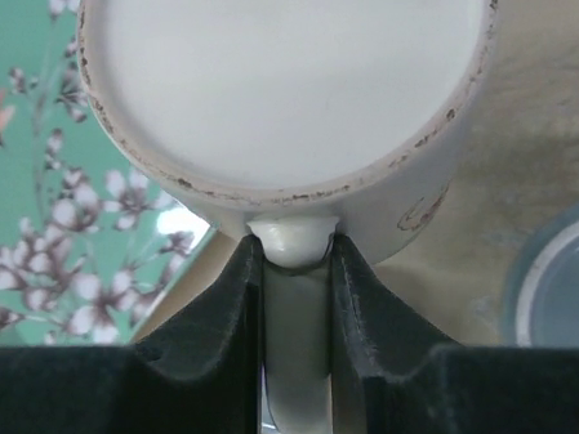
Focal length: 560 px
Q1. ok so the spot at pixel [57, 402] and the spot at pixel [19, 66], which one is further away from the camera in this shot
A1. the spot at pixel [19, 66]

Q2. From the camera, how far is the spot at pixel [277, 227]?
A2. 12.0 centimeters

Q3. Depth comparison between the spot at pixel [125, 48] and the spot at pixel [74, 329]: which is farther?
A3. the spot at pixel [74, 329]

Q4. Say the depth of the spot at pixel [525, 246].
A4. 20.9 centimeters

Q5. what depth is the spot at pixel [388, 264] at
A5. 31.1 centimeters

